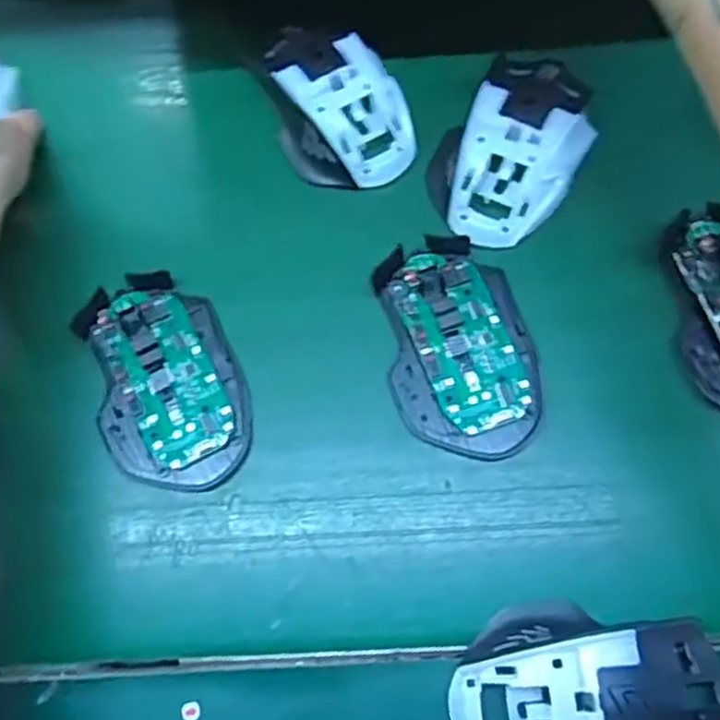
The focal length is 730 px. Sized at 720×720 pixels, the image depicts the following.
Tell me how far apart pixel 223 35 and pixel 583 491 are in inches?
15.23

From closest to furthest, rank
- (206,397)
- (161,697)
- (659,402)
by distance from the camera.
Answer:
(161,697) < (206,397) < (659,402)

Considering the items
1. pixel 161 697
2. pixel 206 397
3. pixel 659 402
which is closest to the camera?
pixel 161 697

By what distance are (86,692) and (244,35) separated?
424 millimetres

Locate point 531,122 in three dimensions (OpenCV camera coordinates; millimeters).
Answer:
(89, -124, 384)

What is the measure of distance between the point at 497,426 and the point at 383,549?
82mm

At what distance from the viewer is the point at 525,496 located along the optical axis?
1.165ft

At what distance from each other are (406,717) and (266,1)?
18.54 inches

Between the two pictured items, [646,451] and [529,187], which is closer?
[529,187]

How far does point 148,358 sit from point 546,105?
9.70 inches

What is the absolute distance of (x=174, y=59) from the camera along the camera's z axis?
49.3cm

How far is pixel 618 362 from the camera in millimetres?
450

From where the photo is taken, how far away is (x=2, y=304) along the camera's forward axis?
1.341ft

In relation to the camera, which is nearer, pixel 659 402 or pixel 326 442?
pixel 326 442

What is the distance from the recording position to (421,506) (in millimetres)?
357

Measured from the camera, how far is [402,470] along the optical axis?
0.362 metres

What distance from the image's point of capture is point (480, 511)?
355mm

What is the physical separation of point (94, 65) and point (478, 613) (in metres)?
0.408

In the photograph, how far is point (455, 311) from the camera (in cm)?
37.9

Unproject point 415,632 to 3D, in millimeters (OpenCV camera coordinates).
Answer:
(26, 129, 346)

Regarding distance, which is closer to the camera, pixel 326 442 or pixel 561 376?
pixel 326 442

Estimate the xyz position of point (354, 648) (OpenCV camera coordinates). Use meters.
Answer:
(-0.003, 0.134, 0.341)

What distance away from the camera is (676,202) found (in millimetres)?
411
